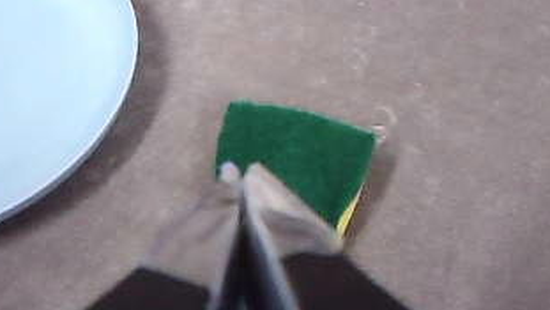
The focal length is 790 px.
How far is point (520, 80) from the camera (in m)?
0.403
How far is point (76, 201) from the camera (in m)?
0.365
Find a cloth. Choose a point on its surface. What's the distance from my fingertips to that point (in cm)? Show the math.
Where the fingertips would meet: at (243, 192), depth: about 13.4 cm
Cloth: at (297, 155), depth: about 33.5 cm
Forward = object depth - fingertip depth = 33.5 - 13.4 = 20.1 cm
Right of the fingertips: about 2.3 cm
Down from the fingertips: about 2.3 cm
Straight-line distance = sqrt(forward^2 + right^2 + down^2) = sqrt(20.1^2 + 2.3^2 + 2.3^2) = 20.4 cm
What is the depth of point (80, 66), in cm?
41.0
